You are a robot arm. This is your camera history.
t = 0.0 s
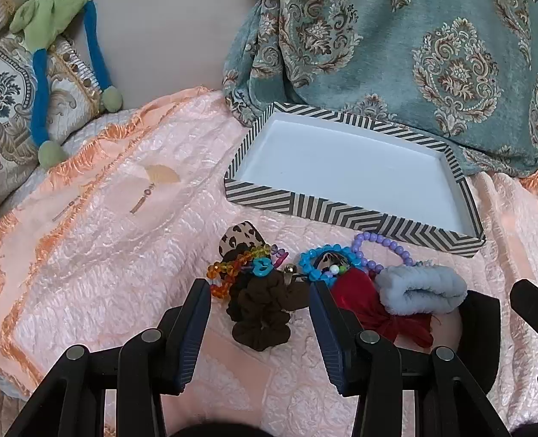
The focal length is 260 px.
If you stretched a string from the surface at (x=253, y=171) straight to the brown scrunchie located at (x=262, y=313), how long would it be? 0.212 m
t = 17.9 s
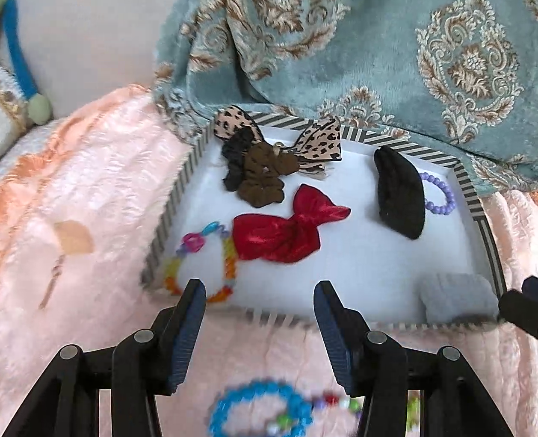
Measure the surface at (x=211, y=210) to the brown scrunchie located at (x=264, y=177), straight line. approx 0.060 m
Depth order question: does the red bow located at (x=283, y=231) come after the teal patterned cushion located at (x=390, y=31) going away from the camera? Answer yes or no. No
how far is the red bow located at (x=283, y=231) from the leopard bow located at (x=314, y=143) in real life 0.120 m or so.
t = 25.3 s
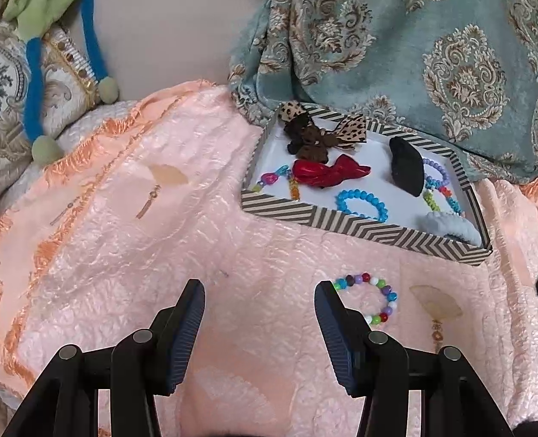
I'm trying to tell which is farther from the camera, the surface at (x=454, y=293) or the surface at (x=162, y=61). The surface at (x=162, y=61), it's more distant.
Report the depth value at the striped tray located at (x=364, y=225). That's 0.266 m.
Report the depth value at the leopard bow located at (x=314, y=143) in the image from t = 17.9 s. 0.279 m.
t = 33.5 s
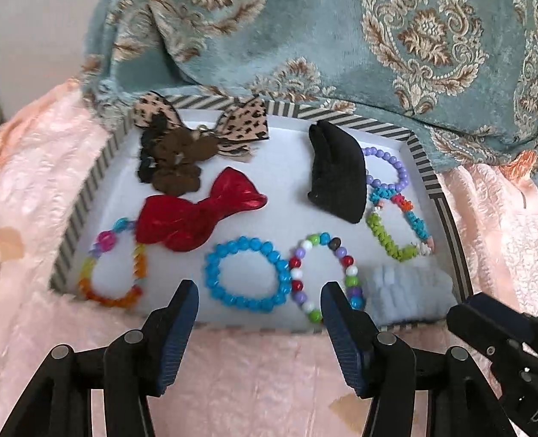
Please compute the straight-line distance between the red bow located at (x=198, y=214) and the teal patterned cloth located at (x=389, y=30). About 0.324 m.
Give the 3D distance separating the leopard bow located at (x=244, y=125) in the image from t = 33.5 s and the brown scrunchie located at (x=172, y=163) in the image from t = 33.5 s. 0.084 m or so.
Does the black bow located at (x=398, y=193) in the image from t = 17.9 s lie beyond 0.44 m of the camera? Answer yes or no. No
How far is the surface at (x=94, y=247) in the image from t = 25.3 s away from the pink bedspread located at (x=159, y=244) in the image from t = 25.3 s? 0.085 m
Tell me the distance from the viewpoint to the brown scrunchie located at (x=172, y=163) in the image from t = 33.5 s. 0.216 m, roughly.
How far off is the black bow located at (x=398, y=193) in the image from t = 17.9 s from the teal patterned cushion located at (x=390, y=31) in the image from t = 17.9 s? I get 0.232 m.
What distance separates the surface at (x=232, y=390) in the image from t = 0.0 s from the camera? Estimated at 0.172 m.
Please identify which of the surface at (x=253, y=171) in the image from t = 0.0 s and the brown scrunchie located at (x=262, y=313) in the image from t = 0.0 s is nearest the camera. Looks like the brown scrunchie located at (x=262, y=313) in the image from t = 0.0 s.
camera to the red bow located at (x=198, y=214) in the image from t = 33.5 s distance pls Somewhere near 0.191 m.
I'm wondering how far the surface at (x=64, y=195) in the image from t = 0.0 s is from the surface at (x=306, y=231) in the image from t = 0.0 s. Roughly 0.372 m.
